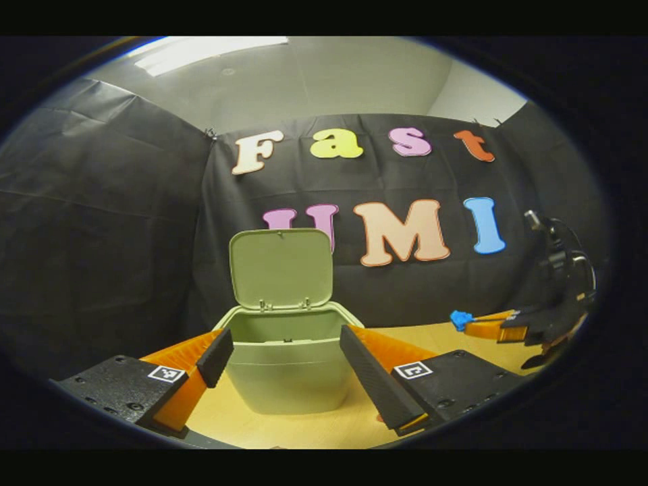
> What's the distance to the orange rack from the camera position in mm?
Orange rack not found.
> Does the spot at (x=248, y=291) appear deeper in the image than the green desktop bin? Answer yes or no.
Yes.
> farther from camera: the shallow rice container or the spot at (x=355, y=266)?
No shallow rice container visible.
